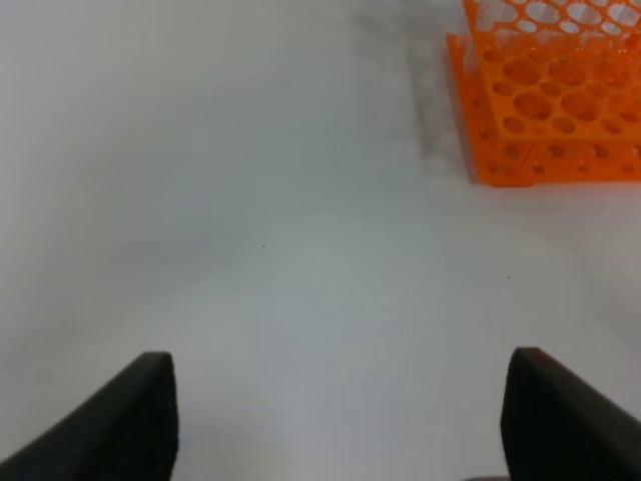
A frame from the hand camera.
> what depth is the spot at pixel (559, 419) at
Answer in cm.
9.7 cm
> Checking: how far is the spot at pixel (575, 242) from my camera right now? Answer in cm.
44.6 cm
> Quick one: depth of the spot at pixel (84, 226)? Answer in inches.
16.6 in
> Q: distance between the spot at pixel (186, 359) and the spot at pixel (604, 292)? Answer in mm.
284 mm
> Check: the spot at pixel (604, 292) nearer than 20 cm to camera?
No
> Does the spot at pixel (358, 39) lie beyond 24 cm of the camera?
Yes
